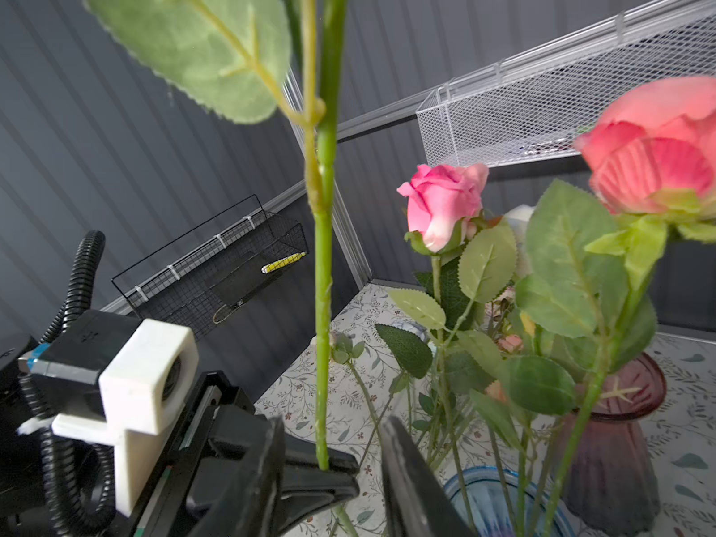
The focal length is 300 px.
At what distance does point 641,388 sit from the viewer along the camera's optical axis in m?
0.310

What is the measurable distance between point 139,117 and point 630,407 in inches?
34.06

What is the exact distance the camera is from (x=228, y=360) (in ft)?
2.522

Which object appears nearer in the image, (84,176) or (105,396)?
(105,396)

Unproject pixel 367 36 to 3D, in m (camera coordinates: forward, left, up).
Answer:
(0.613, -0.017, 0.448)

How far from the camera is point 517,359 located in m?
0.205

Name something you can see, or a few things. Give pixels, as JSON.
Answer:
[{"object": "blue-and-purple glass vase", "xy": [489, 492]}, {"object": "pink glass vase", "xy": [612, 442]}]

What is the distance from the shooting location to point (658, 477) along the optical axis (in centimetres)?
41.9

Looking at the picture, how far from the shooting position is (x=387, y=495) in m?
0.092

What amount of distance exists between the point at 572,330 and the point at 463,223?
8.5cm

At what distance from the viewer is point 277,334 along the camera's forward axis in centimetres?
86.7

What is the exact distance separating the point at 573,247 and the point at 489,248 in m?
0.054

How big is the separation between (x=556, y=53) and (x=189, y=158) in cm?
70.5

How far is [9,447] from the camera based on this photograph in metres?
0.134

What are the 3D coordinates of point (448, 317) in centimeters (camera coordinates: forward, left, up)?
(23.5, -6.7, -3.4)

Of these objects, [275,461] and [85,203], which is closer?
[275,461]

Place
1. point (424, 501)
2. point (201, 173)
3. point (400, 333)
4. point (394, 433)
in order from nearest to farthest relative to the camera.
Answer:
point (424, 501), point (394, 433), point (400, 333), point (201, 173)

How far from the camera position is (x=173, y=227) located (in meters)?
0.649
